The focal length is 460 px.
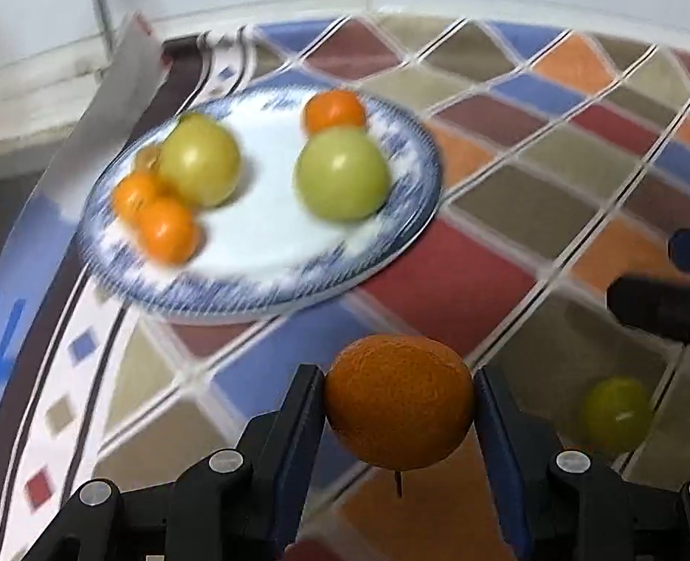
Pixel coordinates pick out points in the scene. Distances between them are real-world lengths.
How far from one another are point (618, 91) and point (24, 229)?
0.498 meters

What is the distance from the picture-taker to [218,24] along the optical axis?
0.362 m

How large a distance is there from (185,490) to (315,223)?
0.559ft

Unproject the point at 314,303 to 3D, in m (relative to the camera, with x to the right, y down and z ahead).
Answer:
(-0.014, 0.010, 0.198)

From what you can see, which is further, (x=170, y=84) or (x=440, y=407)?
(x=170, y=84)

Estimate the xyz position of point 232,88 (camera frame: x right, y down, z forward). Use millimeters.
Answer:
(-100, -162, 355)

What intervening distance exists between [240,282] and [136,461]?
0.089 meters

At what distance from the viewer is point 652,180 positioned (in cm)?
24.9

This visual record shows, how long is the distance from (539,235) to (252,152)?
181 millimetres

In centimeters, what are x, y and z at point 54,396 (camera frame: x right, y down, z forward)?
(-13.2, 5.3, 17.0)

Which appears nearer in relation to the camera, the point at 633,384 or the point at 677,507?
the point at 677,507

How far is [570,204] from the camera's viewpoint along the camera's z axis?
0.768ft

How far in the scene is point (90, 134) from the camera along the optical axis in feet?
0.907

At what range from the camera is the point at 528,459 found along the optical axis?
7.7cm

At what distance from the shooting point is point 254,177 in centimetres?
25.9

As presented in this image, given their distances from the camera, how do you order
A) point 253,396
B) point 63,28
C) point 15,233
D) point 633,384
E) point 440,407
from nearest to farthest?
point 440,407
point 633,384
point 253,396
point 15,233
point 63,28

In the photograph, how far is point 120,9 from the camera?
34.6cm

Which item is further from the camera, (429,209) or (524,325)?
(429,209)

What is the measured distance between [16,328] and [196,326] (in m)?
0.127

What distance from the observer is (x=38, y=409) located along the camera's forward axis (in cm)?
16.6

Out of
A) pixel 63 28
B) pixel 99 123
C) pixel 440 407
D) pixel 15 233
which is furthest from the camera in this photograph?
pixel 63 28

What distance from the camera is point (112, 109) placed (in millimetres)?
295

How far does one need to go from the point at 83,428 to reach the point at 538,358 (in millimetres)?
193
